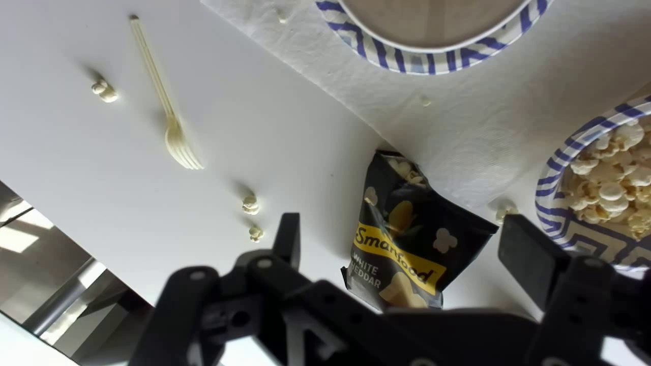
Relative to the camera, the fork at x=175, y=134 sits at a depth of 364mm.
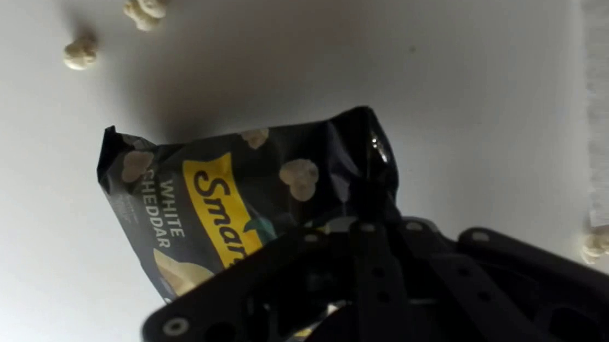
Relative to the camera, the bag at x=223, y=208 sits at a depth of 171mm.
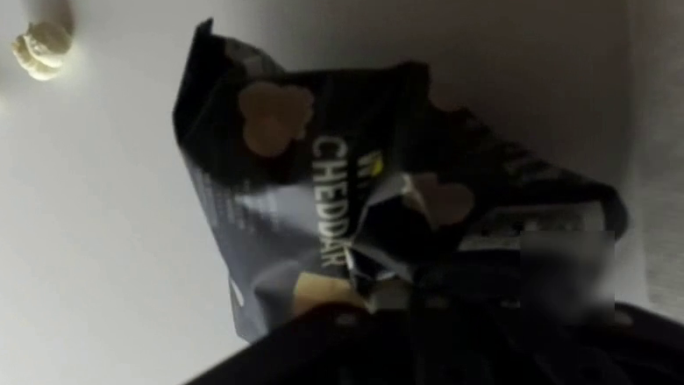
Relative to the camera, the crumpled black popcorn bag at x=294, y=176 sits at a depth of 138mm.
